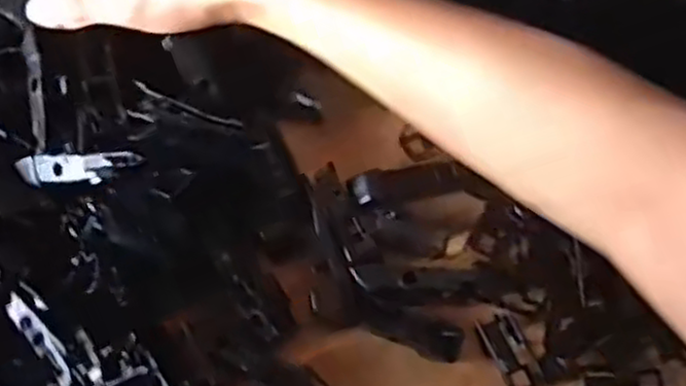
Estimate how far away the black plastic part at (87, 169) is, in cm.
36.5
